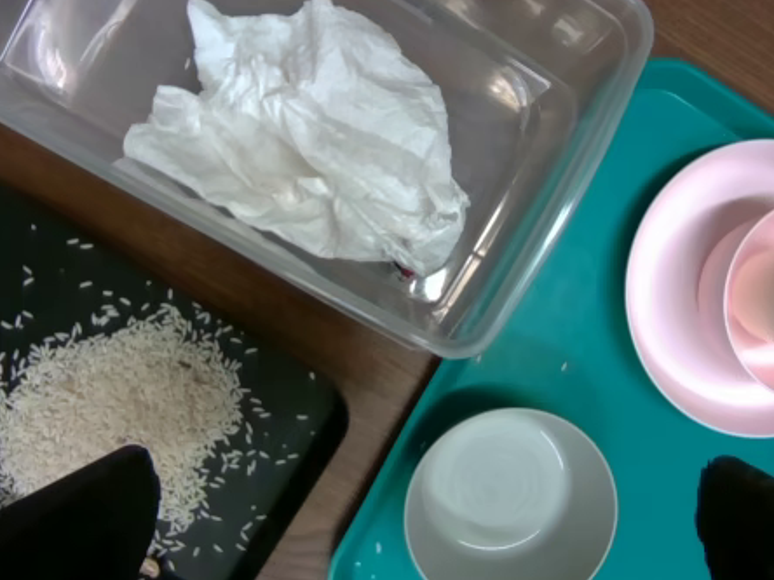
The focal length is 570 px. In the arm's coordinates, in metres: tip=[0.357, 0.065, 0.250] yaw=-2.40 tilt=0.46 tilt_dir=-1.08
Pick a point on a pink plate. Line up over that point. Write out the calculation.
Pink plate: at (760, 173)
Spot straight below the gripper: (377, 327)
Gap right in the picture ≈ 0.243 m
Gap up in the picture ≈ 0.100 m
Picture right, in the arm's axes = (cos(yaw), sin(yaw)) = (cos(-2.40), sin(-2.40)) = (-0.737, -0.675)
Picture up, in the arm's axes = (-sin(yaw), cos(yaw)) = (0.675, -0.737)
Move = gap right * picture right + gap up * picture up = 0.243 * (-0.737, -0.675) + 0.100 * (0.675, -0.737) = (-0.112, -0.238) m
Target = tip + move = (0.357, 0.065) + (-0.112, -0.238) = (0.245, -0.173) m
Distance to move = sqrt((-0.112)^2 + (-0.238)^2) = 0.263 m
Lined up before the move (within 0.02 m)? 0.263 >= 0.02, so no
